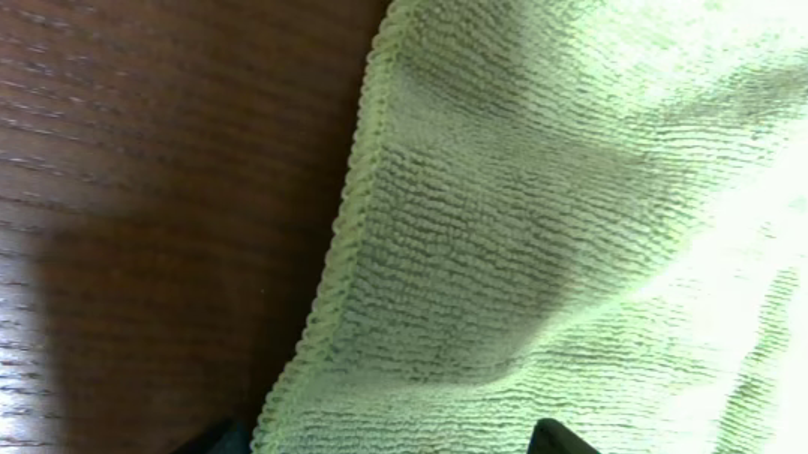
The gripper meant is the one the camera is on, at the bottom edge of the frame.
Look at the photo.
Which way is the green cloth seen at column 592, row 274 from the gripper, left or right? From what I can see, right.
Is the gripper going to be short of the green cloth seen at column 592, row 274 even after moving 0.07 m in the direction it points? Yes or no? No
